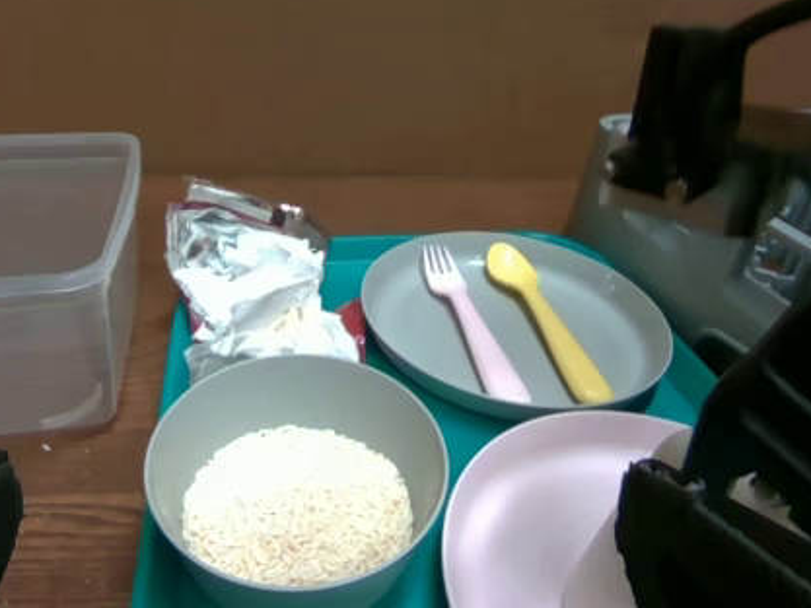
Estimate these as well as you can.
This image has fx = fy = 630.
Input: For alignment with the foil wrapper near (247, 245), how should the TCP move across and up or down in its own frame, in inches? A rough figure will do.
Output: left: 2 in, then down: 4 in
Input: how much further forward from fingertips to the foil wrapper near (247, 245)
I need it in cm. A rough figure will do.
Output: around 28 cm
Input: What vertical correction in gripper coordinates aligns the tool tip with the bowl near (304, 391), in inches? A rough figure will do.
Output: down: 5 in
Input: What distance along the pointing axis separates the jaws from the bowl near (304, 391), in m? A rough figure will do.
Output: around 0.17 m
